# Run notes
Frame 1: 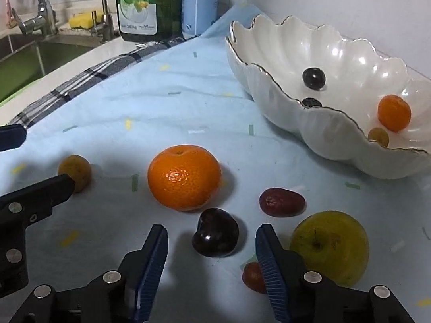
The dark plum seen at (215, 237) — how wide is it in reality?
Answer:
roughly 2.4 centimetres
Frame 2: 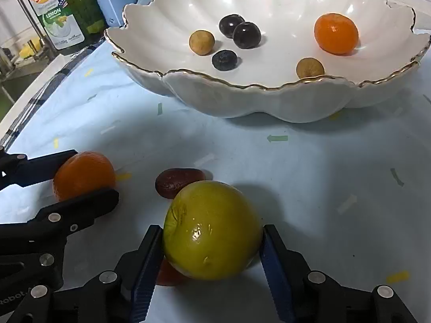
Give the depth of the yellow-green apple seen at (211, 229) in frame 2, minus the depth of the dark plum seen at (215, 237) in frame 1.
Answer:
-3.6 centimetres
